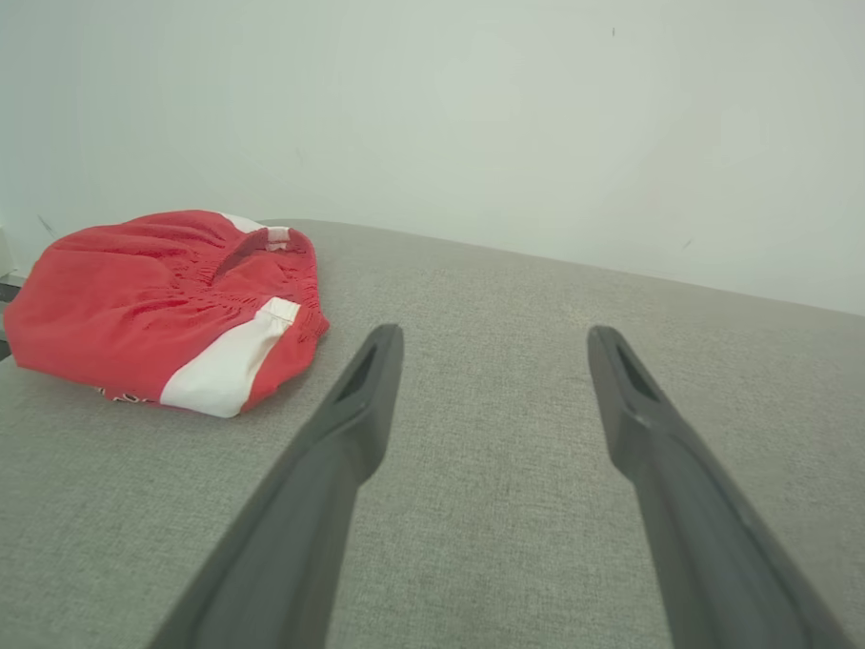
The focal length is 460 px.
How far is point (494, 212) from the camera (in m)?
0.692
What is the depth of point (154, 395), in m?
0.227
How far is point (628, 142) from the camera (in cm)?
63.0
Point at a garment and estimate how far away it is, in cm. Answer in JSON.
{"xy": [166, 314], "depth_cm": 25.2}
